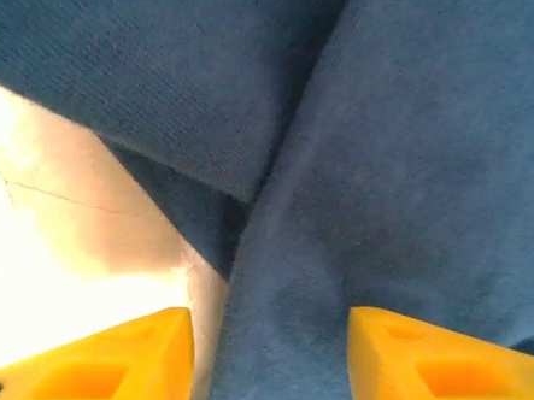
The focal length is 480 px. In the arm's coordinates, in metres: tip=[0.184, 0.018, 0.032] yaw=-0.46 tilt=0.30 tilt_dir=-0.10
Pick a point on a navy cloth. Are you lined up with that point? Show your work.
Navy cloth: at (374, 76)
Where the gripper would land: (259, 305)
Offset right in the image ≈ 0.023 m
Offset up in the image ≈ 0.047 m
Image right, in the arm's axes = (cos(yaw), sin(yaw)) = (cos(-0.46), sin(-0.46)) = (0.896, -0.444)
Image up, in the arm's axes = (-sin(yaw), cos(yaw)) = (0.444, 0.896)
Move = offset right × image right + offset up × image up = 0.023 × (0.896, -0.444) + 0.047 × (0.444, 0.896) = (0.041, 0.032) m
Target = tip + move = (0.184, 0.018) + (0.041, 0.032) = (0.225, 0.050) m
Length of the move = √(0.041² + 0.032²) = 0.052 m
Lined up (within 0.02 m)? 0.052 ≥ 0.02, so no
